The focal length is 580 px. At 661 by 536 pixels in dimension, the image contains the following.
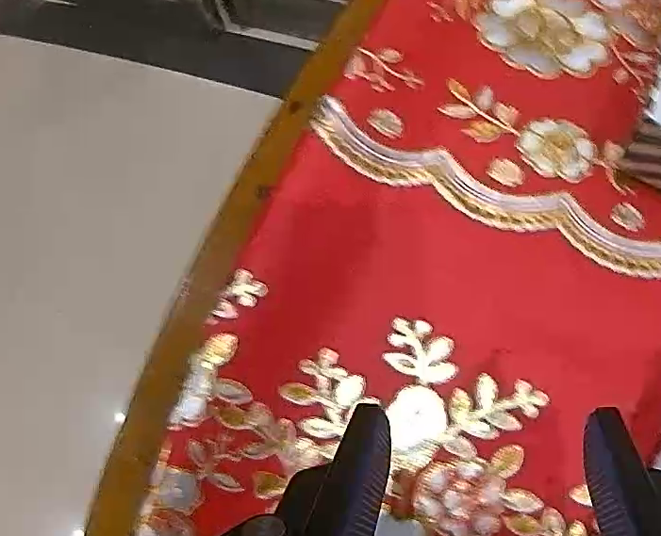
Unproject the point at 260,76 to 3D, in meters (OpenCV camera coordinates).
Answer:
(-0.175, -0.433, 1.285)

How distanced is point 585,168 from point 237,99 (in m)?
1.163

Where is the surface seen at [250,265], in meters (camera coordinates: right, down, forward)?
(-0.028, -0.001, 0.203)

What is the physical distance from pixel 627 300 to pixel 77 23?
5.559 feet

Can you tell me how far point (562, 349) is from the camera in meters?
0.187

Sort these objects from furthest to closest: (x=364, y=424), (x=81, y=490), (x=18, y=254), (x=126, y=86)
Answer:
(x=126, y=86) > (x=18, y=254) > (x=81, y=490) > (x=364, y=424)

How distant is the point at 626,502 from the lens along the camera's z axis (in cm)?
7.7

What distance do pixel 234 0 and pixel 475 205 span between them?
1.247 m

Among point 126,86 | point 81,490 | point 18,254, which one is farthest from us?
point 126,86

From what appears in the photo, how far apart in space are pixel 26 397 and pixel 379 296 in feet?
3.853

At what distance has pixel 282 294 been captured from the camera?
20.1 centimetres

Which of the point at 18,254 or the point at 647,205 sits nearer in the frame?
the point at 647,205

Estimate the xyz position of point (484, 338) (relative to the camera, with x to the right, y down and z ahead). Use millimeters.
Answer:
(52, 24, 193)

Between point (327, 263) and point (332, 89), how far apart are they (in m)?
0.070

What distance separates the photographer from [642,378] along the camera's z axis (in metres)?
0.179

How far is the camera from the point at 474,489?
17.6 cm

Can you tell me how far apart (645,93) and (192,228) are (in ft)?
3.456

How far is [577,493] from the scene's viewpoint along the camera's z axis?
169mm

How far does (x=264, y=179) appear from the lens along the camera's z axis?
8.57 inches

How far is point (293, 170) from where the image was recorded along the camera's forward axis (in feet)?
0.698

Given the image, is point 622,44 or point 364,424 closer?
point 364,424

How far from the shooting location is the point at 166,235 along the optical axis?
1190mm

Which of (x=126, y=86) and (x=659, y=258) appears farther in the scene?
(x=126, y=86)
